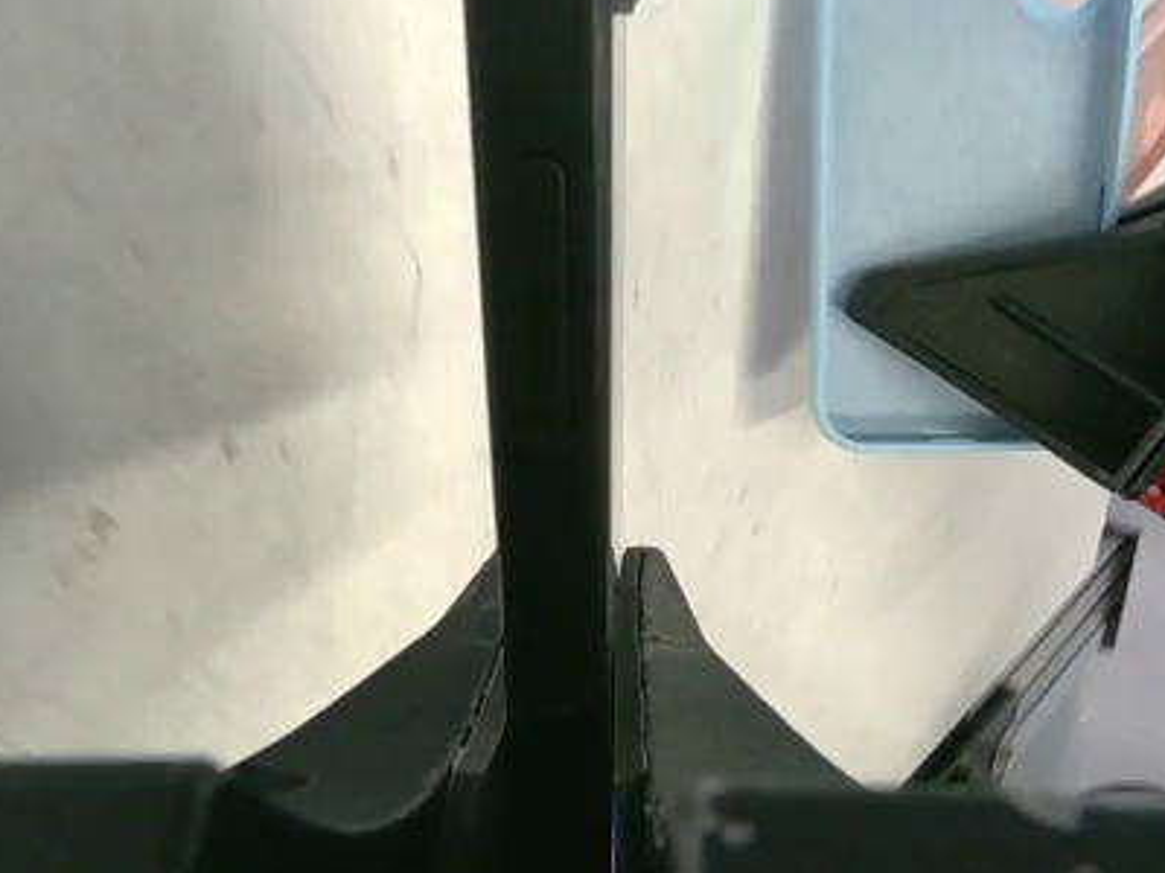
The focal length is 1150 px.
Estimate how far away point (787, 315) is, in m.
0.33
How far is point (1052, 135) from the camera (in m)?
0.28
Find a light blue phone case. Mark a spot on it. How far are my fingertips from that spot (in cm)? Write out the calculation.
Where the fingertips would meet: pixel (587, 564), depth: about 14.9 cm
Light blue phone case: pixel (971, 120), depth: about 28.5 cm
Forward = object depth - fingertip depth = 28.5 - 14.9 = 13.6 cm
Right of the fingertips: about 9.1 cm
Down from the fingertips: about -9.5 cm
Distance = sqrt(forward^2 + right^2 + down^2) = sqrt(13.6^2 + 9.1^2 + (-9.5)^2) = 18.9 cm
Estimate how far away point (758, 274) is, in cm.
30.9
